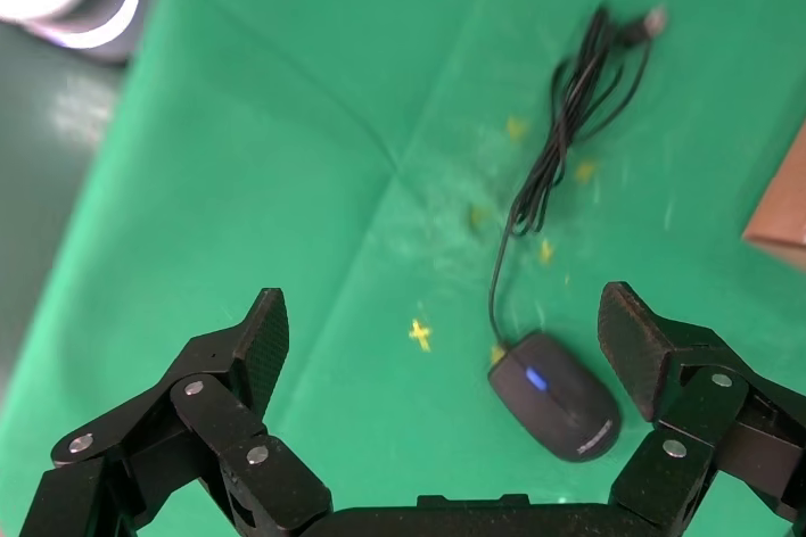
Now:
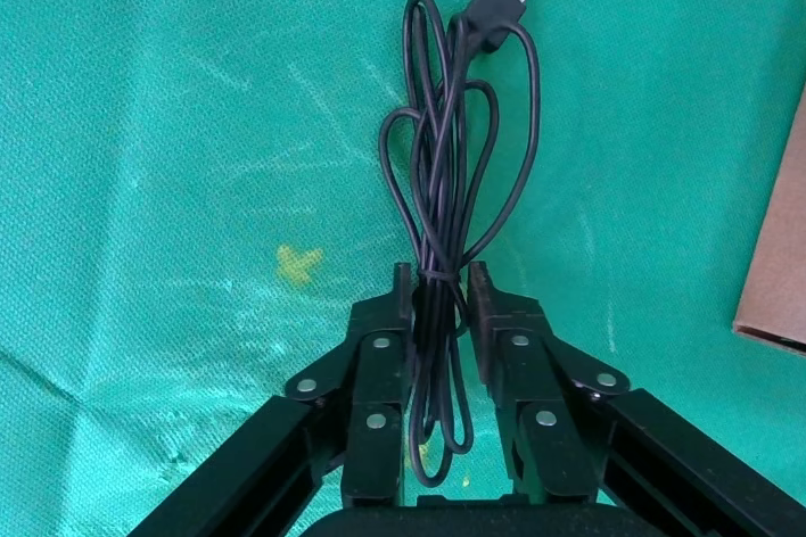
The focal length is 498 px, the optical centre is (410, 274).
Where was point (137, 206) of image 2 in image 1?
[454, 78]
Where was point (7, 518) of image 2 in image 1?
[350, 217]
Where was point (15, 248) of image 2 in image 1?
[396, 85]
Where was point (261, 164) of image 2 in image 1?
[514, 72]
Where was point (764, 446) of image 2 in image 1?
[747, 319]
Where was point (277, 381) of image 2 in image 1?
[490, 187]
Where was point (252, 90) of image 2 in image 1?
[521, 34]
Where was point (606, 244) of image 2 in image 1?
[678, 159]
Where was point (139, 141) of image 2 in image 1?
[464, 47]
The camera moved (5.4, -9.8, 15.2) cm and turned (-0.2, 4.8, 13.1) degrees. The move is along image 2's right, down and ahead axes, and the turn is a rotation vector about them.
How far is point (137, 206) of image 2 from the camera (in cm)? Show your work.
In image 1: (454, 78)
Lens distortion: small
Corrected for the turn = (454, 78) rotated by (0.2, -4.8, -13.1) degrees = (367, 76)
Disparity in x = 367 - 137 = 230 px
Pixels from centre = 367 - 410 = -43 px
Depth = (focal length · move right - pixels from centre · move ahead) / disparity = (498 · 5.4 - (-43) · 15.2) / 230 = (2689.2 - (-653.6)) / 230 = 3342.8 / 230 = 14.5 cm
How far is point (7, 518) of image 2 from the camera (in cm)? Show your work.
In image 1: (350, 217)
Lens distortion: small
Corrected for the turn = (350, 217) rotated by (0.2, -4.8, -13.1) degrees = (296, 235)
Disparity in x = 296 - 7 = 289 px
Pixels from centre = 296 - 410 = -114 px
Depth = (focal length · move right - pixels from centre · move ahead) / disparity = (498 · 5.4 - (-114) · 15.2) / 289 = (2689.2 - (-1732.8)) / 289 = 4422 / 289 = 15.3 cm
